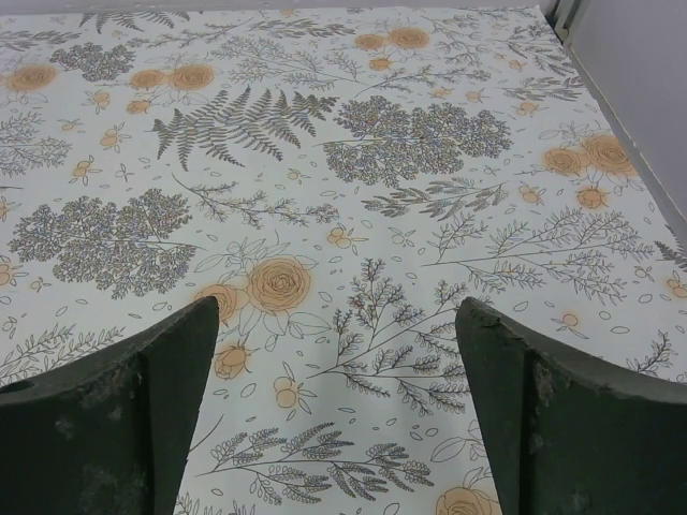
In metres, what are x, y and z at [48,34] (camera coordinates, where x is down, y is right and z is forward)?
(-0.227, -0.296, 0.421)

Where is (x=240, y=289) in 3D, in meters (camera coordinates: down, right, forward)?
(0.019, -0.063, 0.263)

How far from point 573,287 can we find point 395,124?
18.4 centimetres

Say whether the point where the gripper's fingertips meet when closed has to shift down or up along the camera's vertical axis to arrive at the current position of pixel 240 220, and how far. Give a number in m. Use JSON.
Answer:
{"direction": "up", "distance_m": 0.044}

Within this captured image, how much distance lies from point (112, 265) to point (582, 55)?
0.50m

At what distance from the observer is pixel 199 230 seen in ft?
0.95

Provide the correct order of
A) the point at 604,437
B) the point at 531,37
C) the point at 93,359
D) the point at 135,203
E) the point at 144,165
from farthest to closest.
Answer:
the point at 531,37
the point at 144,165
the point at 135,203
the point at 93,359
the point at 604,437

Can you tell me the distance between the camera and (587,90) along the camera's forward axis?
0.38m

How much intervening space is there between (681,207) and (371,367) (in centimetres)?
26.1

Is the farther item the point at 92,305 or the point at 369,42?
the point at 369,42

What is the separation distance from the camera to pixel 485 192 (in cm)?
30.9

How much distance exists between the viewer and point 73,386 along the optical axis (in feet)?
0.25

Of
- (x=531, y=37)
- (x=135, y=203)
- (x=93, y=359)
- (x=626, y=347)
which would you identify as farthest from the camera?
(x=531, y=37)

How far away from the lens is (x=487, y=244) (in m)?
0.28

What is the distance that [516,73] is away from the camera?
39.0 cm

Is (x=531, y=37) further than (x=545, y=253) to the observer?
Yes

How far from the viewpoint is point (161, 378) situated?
0.10 m

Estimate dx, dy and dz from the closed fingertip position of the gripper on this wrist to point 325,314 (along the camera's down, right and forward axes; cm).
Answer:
(1.6, -0.7, 10.5)

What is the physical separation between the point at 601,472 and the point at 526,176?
0.935ft

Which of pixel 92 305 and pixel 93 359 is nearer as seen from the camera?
pixel 93 359

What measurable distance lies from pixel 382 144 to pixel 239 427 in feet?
0.76

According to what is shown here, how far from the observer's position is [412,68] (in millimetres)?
393

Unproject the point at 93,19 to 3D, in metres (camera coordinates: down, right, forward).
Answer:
(-0.252, -0.261, 0.438)

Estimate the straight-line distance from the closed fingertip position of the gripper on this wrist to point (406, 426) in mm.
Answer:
105

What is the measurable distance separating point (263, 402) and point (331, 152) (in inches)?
7.66

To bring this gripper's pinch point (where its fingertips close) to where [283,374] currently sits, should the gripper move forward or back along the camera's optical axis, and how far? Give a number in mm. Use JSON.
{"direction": "forward", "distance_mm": 85}

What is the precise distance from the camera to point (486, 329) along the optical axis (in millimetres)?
121
